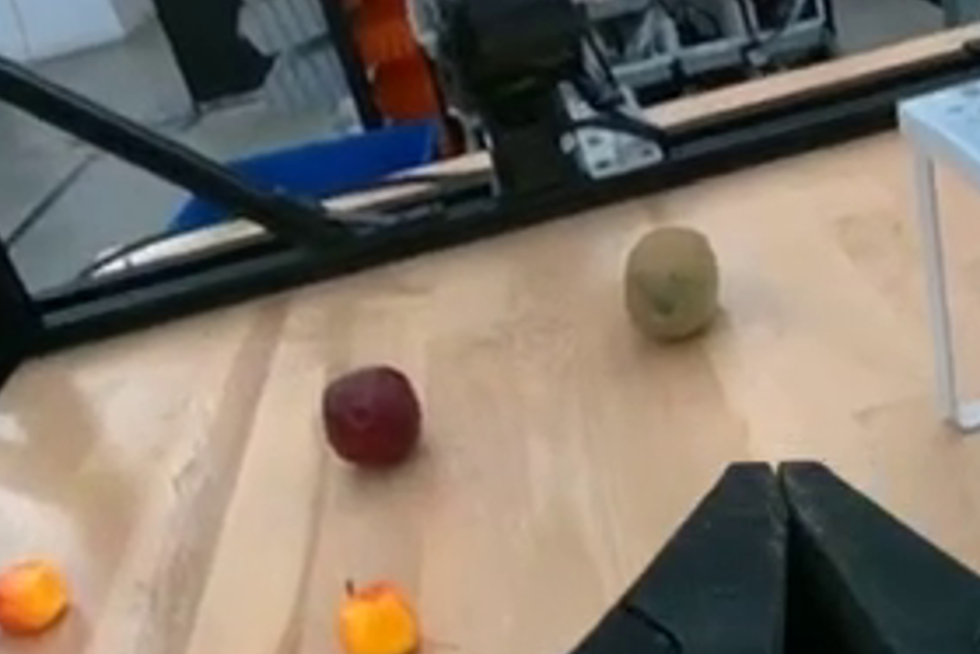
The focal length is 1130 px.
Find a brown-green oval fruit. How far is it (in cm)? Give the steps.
Pixel: (673, 260)
Edges: (672, 229), (672, 340)
Apparent span = 340 - 229 = 111 px
Physical span ~ 5.6 cm
Distance = focal length * physical span / apparent span = 1130 * 5.6 / 111 = 57.0 cm
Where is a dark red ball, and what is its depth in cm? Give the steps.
Pixel: (369, 407)
Edges: (323, 417), (421, 417)
Apparent span = 421 - 323 = 98 px
Physical span ~ 4.4 cm
Distance = focal length * physical span / apparent span = 1130 * 4.4 / 98 = 50.7 cm
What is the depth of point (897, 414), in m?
0.476
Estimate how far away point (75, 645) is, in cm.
45.7
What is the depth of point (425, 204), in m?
0.775
